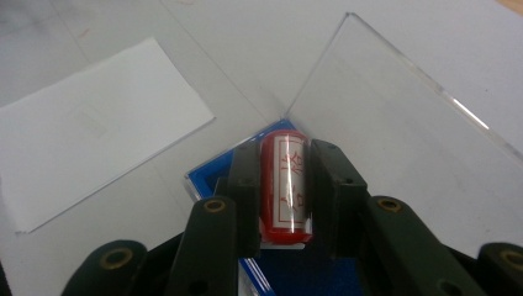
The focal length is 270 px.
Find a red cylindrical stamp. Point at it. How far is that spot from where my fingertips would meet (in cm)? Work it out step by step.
Where the fingertips would meet: pixel (282, 163), depth: about 11.2 cm
Red cylindrical stamp: pixel (285, 218), depth: about 9.0 cm
Ahead = object depth - fingertip depth = 9.0 - 11.2 = -2.2 cm
Right of the fingertips: about -0.1 cm
Down from the fingertips: about 1.7 cm
Straight-line distance = sqrt(ahead^2 + right^2 + down^2) = sqrt((-2.2)^2 + (-0.1)^2 + 1.7^2) = 2.8 cm
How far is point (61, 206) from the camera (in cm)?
18.2
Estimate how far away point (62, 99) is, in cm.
21.9
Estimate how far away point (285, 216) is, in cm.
9.0
